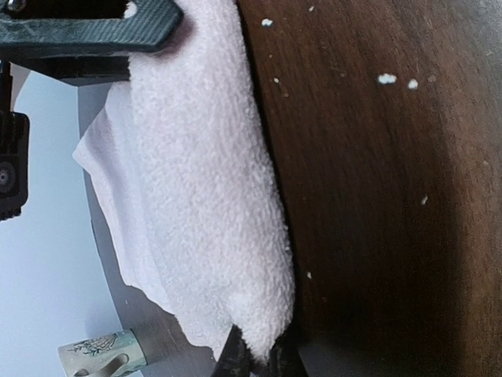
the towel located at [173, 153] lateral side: Left
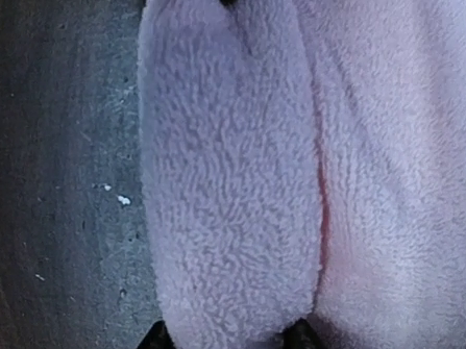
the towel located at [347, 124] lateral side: Right
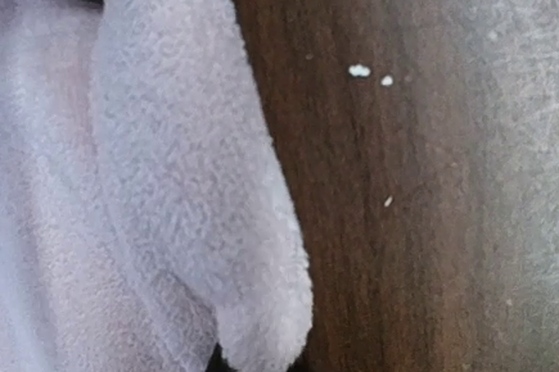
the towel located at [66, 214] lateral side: Left
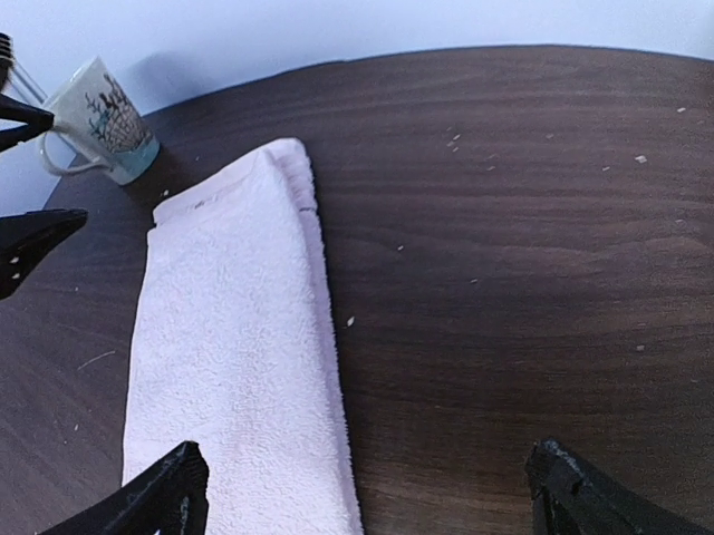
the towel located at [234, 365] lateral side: Left
